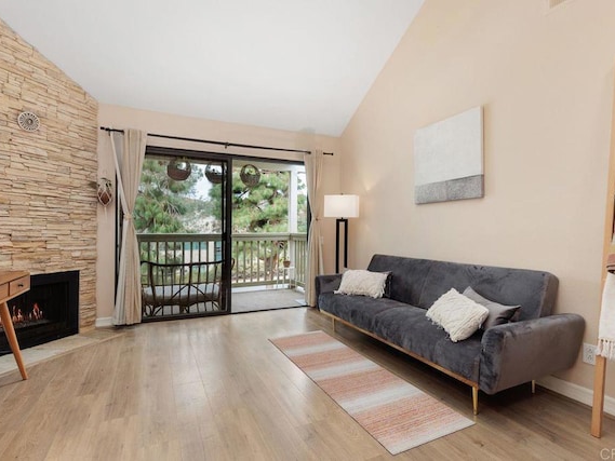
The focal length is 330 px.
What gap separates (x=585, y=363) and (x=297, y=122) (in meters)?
3.80

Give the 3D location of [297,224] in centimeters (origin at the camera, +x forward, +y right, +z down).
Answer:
(581, -17, -11)

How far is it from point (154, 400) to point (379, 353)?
1818mm

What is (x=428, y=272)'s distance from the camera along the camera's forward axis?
3109 mm

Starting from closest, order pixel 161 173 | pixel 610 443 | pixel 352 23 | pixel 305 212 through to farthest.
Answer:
pixel 610 443 < pixel 352 23 < pixel 161 173 < pixel 305 212

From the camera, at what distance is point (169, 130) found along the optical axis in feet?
12.9

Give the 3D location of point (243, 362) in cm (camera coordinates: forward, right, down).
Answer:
(270, -52, 107)

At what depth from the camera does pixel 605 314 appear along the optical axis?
5.76 feet

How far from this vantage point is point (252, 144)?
437 cm

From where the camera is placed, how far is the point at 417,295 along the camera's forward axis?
311 centimetres

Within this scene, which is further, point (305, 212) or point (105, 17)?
point (305, 212)

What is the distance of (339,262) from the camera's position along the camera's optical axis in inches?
192

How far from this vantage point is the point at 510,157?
2546mm

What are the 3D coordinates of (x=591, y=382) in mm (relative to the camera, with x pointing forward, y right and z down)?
(2071, 1767, 947)

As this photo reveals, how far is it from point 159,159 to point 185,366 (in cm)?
247

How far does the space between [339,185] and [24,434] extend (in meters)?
4.20

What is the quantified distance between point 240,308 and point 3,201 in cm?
270

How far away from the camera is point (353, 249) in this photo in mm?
4673

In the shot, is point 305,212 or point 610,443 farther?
point 305,212

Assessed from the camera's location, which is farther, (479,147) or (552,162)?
(479,147)

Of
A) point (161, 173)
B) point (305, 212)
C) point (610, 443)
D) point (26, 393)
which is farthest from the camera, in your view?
point (305, 212)

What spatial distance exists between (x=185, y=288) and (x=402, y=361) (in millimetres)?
2676

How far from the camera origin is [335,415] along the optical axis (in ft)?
6.43
